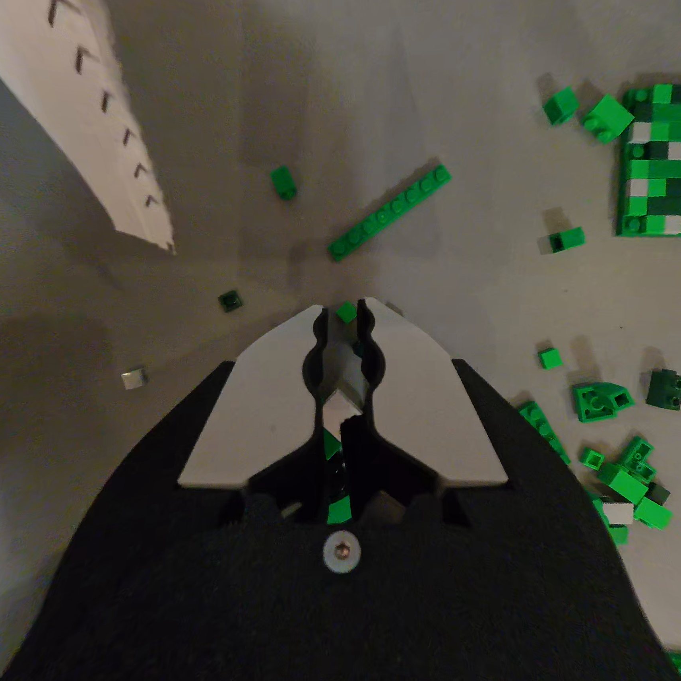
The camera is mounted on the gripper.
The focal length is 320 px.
Input: Kindly provide the distance between the table at pixel (461, 312) and the spot at pixel (616, 112).
A: 1.9 centimeters
B: 10.8 centimeters
C: 6.1 centimeters
D: 3.4 centimeters
Output: B: 10.8 centimeters
Input: In this picture, how far from the camera is the table at pixel (461, 312)?
A: 15.0 centimeters
B: 71.9 centimeters
C: 32.8 centimeters
D: 157.7 centimeters
Output: A: 15.0 centimeters
Input: I'd like the distance from the camera to the spot at pixel (217, 549).
A: 13.9 centimeters
B: 8.5 centimeters
C: 5.2 centimeters
Output: C: 5.2 centimeters
Input: What's the depth of the spot at pixel (569, 575) in this frame?
A: 5.1 centimeters
B: 9.7 centimeters
Output: A: 5.1 centimeters
Input: Who's closer to the camera, the spot at pixel (627, 504) or the spot at pixel (126, 223)?
A: the spot at pixel (126, 223)
B: the spot at pixel (627, 504)
Output: A: the spot at pixel (126, 223)
Input: I'd like the distance from the camera to the spot at pixel (10, 179).
A: 14.7 centimeters
B: 22.2 centimeters
C: 33.5 centimeters
Output: A: 14.7 centimeters
